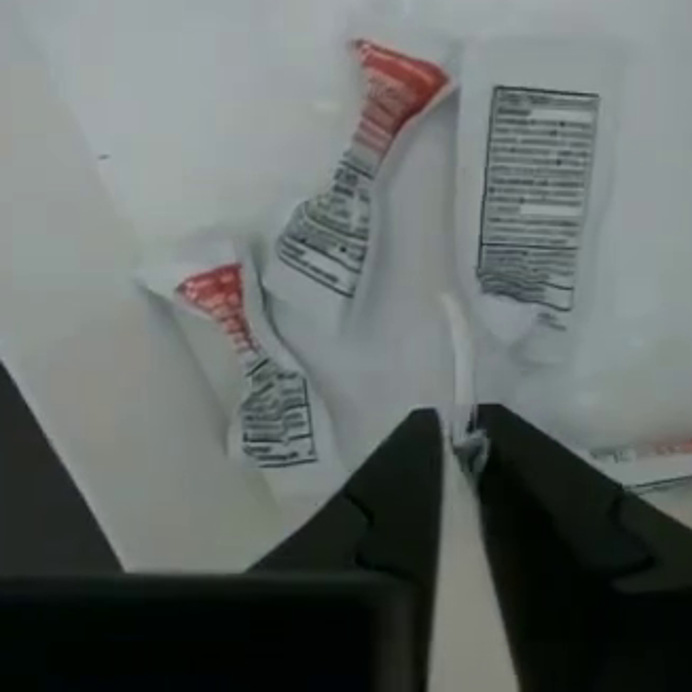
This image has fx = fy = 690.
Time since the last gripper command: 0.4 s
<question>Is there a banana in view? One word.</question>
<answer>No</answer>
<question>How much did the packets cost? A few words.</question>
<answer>Can't tell from the photo.</answer>
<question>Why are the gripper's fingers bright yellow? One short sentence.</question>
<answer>The gripper's fingers are black, not yellow.</answer>
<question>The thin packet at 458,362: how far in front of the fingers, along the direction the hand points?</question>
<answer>About 0.038 m</answer>
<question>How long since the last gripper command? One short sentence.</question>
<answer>The last gripper command was 0.4 s ago.</answer>
